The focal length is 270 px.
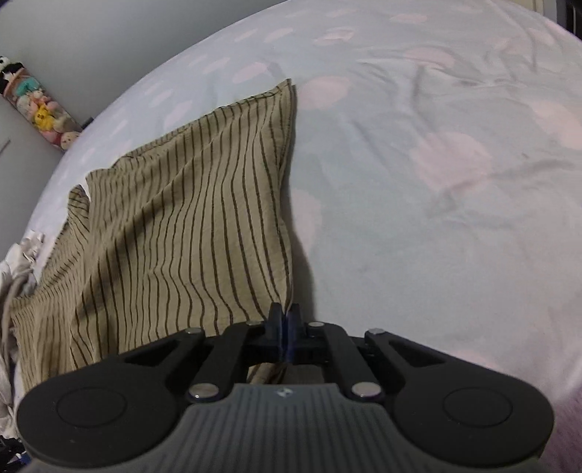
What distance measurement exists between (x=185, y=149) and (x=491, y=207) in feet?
1.050

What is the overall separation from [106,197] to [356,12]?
56.6 centimetres

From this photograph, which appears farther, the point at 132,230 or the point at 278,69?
the point at 278,69

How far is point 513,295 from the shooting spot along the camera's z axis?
117 mm

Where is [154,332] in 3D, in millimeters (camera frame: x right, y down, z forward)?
(-100, 70, 177)

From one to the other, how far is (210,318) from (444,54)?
1.226 feet

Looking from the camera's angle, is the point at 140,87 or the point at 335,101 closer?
the point at 335,101

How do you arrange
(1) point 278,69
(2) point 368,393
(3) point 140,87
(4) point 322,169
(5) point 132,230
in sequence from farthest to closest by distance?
(3) point 140,87 → (1) point 278,69 → (5) point 132,230 → (4) point 322,169 → (2) point 368,393

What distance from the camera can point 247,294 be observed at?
16.5 cm

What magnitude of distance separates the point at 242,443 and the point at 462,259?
152 millimetres

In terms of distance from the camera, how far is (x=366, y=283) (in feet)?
0.518

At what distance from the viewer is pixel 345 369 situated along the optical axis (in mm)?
65

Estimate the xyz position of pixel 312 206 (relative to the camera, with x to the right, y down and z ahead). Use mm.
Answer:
(16, -22, 202)

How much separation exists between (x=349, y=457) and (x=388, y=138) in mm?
221

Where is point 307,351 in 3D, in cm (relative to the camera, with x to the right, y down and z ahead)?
(0.6, 3.9, 8.8)

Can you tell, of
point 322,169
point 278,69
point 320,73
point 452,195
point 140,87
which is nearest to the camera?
point 452,195

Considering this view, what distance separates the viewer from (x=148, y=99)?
1.895 feet

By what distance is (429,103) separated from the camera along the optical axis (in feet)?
0.694

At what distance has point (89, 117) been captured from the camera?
1.555 metres

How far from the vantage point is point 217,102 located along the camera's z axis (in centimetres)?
36.7

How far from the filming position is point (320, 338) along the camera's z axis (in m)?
0.094

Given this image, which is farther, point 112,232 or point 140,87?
point 140,87

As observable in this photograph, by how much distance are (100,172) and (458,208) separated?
468 millimetres
